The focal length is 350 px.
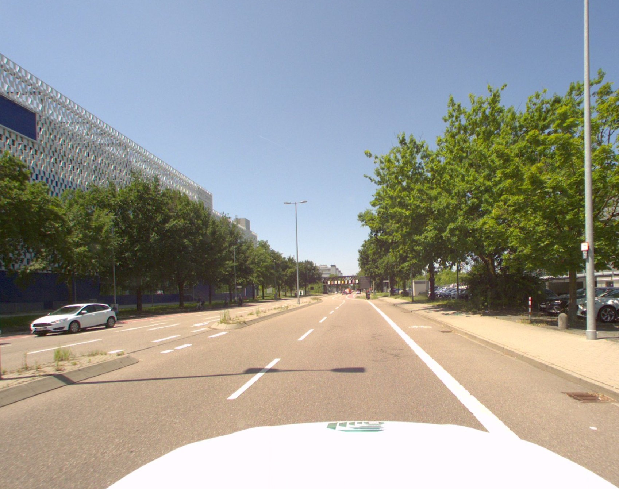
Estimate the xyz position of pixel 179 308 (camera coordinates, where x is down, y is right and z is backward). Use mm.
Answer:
(9283, -18421, -52999)

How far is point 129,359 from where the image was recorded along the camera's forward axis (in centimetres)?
792

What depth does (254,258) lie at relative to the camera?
239 feet

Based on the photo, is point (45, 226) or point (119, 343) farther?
point (45, 226)

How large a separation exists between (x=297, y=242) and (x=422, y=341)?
26.7 meters

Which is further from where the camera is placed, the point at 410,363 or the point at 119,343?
the point at 119,343

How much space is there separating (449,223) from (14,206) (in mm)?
25923

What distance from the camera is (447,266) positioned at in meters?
30.6

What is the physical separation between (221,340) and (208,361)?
3.49 m

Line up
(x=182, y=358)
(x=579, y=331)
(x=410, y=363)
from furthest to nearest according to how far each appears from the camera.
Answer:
(x=579, y=331), (x=182, y=358), (x=410, y=363)

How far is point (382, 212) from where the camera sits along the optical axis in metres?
20.4

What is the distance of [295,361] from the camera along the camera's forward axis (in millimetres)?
7474

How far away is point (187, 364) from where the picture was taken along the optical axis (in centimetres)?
762

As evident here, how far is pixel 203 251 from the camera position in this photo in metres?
52.8

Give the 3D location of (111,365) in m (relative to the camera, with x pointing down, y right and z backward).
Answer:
(2.40, -3.90, -7.34)

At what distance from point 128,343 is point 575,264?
14327 mm

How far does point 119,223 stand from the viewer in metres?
41.7

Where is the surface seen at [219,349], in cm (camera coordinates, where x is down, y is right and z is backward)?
(279, -239, -959)

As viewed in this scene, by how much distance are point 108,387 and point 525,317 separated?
15154mm

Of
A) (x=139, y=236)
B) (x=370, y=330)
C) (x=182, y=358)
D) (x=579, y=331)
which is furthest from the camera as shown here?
(x=139, y=236)

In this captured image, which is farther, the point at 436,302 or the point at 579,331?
the point at 436,302

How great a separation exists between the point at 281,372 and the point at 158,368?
103 inches

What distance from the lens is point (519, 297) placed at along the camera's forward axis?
19030mm
